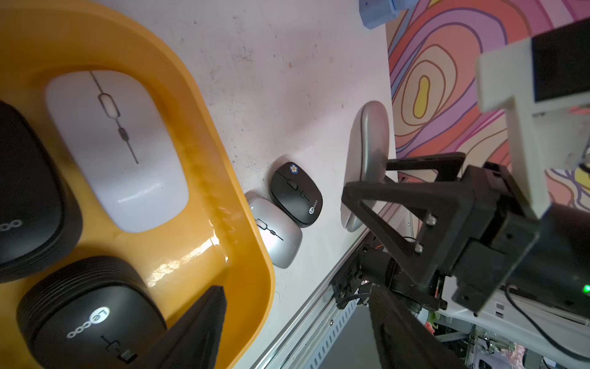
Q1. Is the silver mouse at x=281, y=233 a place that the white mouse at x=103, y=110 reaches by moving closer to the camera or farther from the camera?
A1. farther

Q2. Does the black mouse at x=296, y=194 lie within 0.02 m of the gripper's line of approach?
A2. no

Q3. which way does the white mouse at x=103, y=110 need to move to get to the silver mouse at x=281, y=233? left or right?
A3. right

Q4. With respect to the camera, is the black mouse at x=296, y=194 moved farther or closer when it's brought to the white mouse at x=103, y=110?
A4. closer

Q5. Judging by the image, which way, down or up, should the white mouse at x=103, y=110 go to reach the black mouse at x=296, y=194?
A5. down

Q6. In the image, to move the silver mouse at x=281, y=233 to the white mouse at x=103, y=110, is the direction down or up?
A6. up

